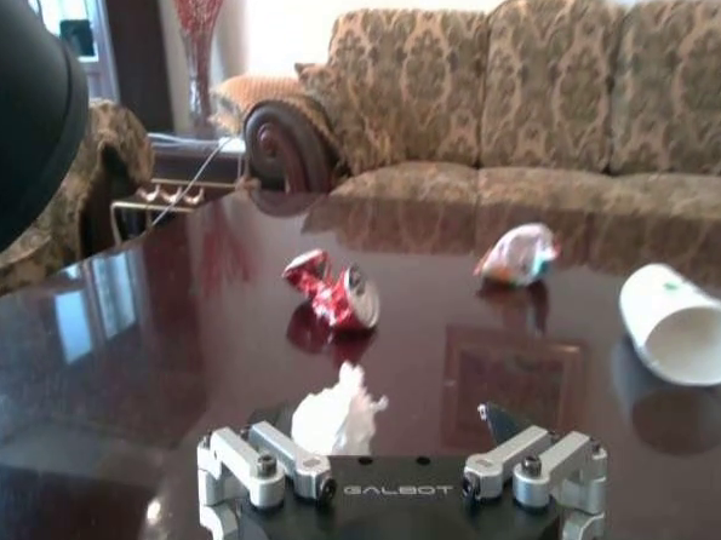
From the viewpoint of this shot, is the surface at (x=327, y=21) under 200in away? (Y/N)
Y.

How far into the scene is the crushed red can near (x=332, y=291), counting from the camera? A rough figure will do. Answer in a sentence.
From the lens, the crushed red can near (x=332, y=291) is about 17in away.

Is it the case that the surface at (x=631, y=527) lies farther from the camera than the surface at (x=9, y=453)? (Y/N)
N.

